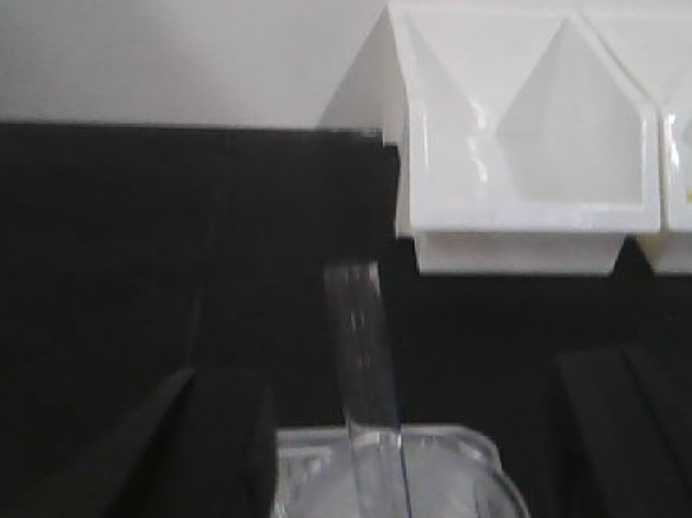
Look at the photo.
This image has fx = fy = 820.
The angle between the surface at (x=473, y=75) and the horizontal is 89°.
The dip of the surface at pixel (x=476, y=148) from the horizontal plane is 3°.
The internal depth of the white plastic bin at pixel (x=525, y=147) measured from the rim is 10.6 centimeters.
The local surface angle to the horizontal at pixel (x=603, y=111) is 81°.
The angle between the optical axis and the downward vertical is 54°.
